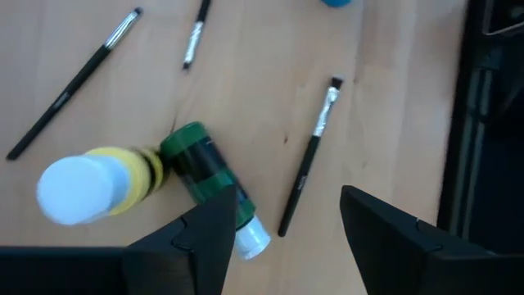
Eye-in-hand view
sideways and vertical correction to aim the gripper at the yellow bottle at pixel <98, 184>?
(A) left: 7.5 centimetres / up: 0.7 centimetres (B) right: 7.5 centimetres / up: 0.7 centimetres
A
Before grasping the green bottle at pixel <209, 184>, does the gripper need to go left?
(A) No (B) Yes
B
Give the straight-line distance between the paintbrush at pixel <309, 160> and the tool tip.
(A) 10.2 centimetres (B) 19.2 centimetres
A
How far in the gripper's pointing direction does the green bottle at pixel <209, 184> lie beyond the fingertips?
(A) 5.9 centimetres (B) 8.8 centimetres (C) 4.0 centimetres (D) 13.0 centimetres
A
